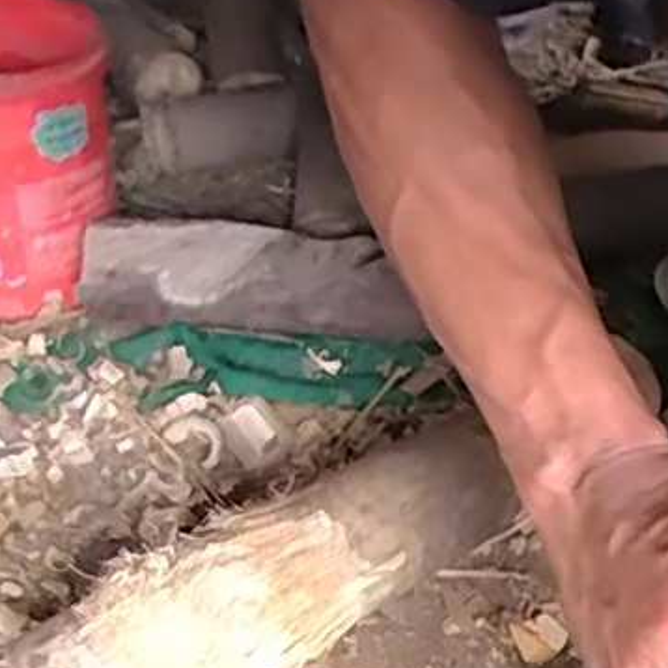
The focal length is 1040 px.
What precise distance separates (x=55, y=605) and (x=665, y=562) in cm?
33.9

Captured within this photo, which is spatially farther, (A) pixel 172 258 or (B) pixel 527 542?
(A) pixel 172 258

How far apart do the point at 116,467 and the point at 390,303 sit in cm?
18.5

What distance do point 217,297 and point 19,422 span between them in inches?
5.38

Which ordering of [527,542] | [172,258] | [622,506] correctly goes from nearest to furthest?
[622,506] → [527,542] → [172,258]

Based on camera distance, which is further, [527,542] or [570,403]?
[527,542]

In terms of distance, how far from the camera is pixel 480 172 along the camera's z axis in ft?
1.27

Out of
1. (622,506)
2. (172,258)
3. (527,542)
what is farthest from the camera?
(172,258)

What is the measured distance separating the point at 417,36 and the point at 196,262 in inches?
11.73

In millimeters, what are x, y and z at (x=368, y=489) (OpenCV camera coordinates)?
(17, 74, 485)

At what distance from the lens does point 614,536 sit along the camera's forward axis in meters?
0.32

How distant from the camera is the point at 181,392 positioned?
620 millimetres

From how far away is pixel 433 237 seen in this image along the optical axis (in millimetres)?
388

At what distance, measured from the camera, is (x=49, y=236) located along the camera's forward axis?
0.66 metres

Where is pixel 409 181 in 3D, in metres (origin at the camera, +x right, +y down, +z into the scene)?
(0.029, -0.053, 0.395)

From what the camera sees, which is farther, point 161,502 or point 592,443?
point 161,502

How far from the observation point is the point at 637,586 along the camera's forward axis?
305 millimetres

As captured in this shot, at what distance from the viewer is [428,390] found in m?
0.62

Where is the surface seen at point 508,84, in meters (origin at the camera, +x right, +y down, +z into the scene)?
(0.066, -0.091, 0.407)

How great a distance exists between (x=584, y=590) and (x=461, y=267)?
124 mm

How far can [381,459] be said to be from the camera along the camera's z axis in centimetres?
50.4

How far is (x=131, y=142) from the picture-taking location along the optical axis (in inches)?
33.58

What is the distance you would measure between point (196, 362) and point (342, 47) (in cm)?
27.6
